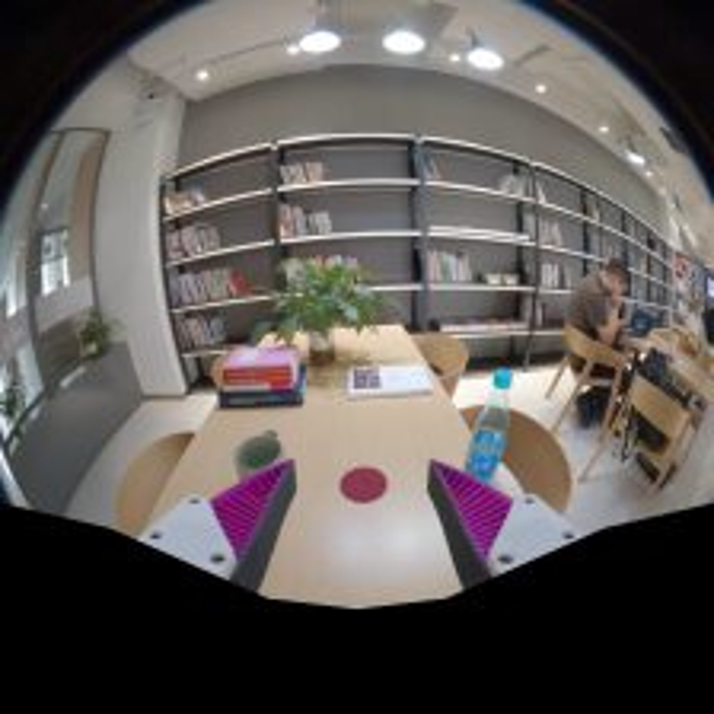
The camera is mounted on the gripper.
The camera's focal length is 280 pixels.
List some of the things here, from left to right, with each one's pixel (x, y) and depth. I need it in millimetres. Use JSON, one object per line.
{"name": "green mug", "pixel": [266, 451], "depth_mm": 493}
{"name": "dark blue book", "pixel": [282, 396], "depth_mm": 733}
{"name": "green potted plant", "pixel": [313, 301], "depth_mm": 856}
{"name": "red round coaster", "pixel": [361, 486], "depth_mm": 475}
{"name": "white booklet", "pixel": [387, 380], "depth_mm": 825}
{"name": "black metal bookshelf", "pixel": [393, 199], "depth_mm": 2048}
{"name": "wooden chair", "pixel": [444, 352], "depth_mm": 1251}
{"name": "plastic water bottle", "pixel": [486, 447], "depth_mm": 405}
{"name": "wooden chair", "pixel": [537, 460], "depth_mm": 571}
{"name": "wooden chair", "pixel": [591, 352], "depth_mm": 1195}

